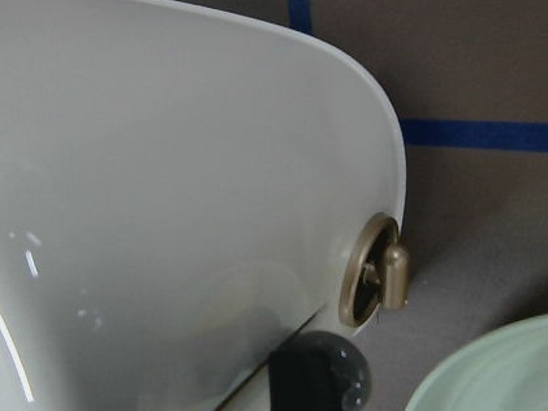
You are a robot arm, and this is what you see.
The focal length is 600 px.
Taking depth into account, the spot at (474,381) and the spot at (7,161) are 7.5 inches apart.
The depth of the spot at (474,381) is 9.3 inches.
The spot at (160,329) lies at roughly 5.1 inches from the camera.
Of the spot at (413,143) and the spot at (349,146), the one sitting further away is the spot at (413,143).
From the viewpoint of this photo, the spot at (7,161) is 4.8 inches away.
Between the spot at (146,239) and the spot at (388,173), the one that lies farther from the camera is the spot at (388,173).
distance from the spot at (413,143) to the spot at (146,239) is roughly 5.1 inches
